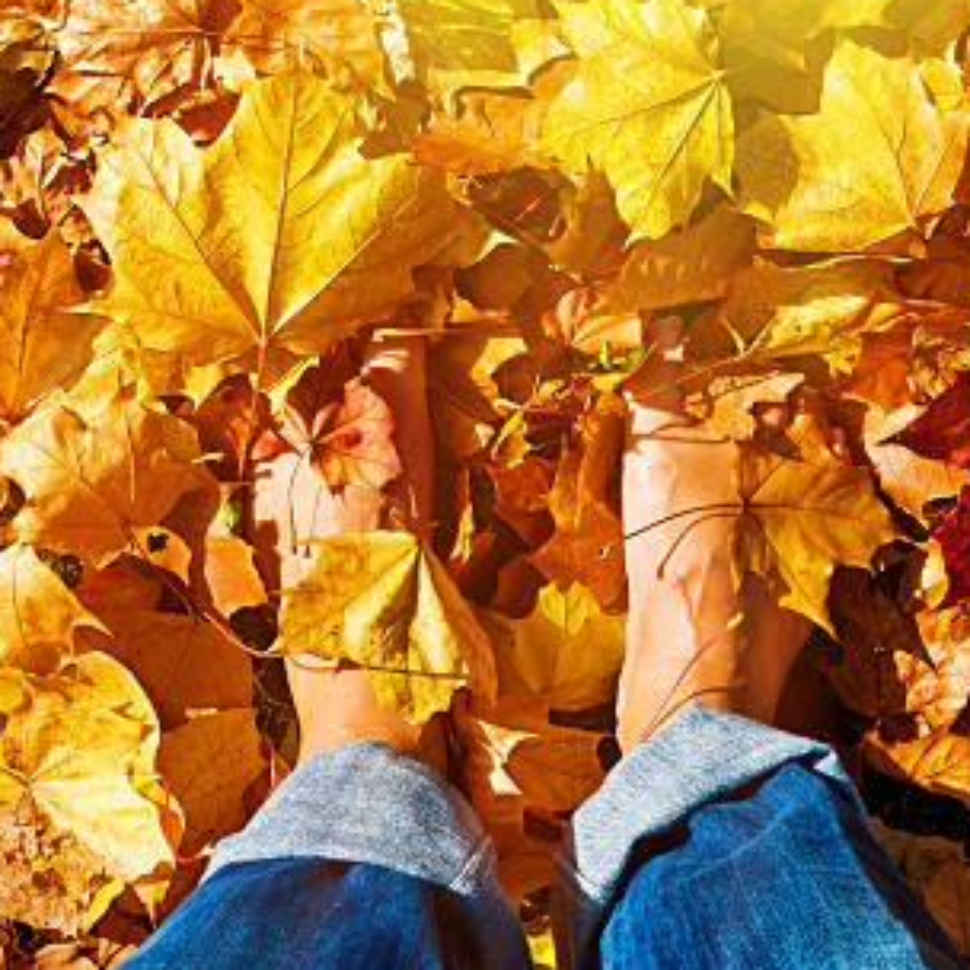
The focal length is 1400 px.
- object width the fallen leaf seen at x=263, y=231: 6.4 inches
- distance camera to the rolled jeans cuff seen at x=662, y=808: 25.6 inches
